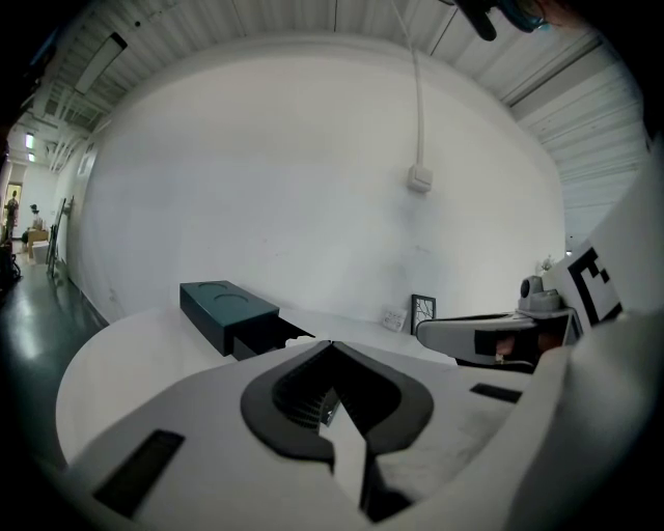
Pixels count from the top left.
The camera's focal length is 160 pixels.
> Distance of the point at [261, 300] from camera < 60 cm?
yes
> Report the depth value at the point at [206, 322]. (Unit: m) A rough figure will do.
That's 0.25 m.
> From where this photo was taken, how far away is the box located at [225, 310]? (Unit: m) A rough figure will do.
I'd estimate 0.28 m.
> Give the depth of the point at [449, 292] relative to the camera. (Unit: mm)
Depth: 583 mm.
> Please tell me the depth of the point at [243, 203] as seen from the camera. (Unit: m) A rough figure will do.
That's 0.51 m.
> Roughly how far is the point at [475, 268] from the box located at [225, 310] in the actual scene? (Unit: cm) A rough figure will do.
About 94 cm apart.
